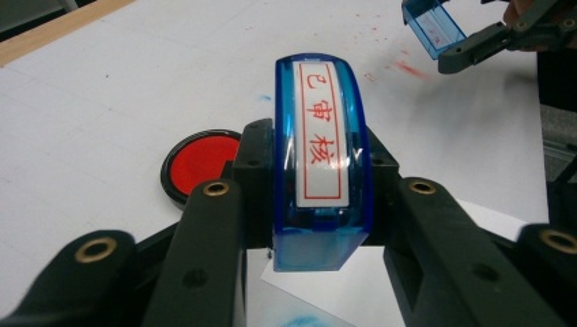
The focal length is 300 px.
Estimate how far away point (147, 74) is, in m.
0.295
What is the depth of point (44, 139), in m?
0.236
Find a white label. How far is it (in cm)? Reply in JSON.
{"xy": [319, 116], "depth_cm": 7.9}
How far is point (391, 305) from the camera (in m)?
0.158
